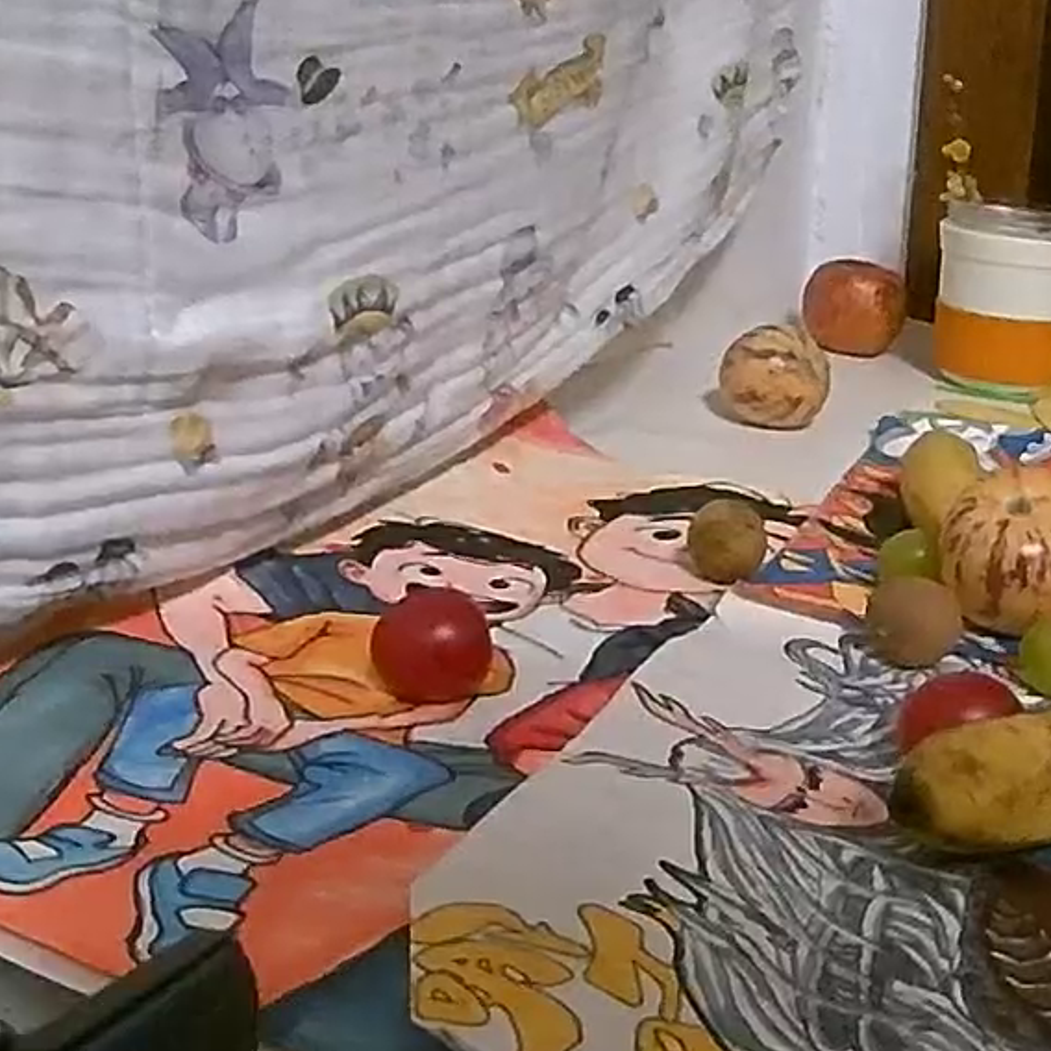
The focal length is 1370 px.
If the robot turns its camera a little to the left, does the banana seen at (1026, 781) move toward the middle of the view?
no
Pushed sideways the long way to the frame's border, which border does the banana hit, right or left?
left
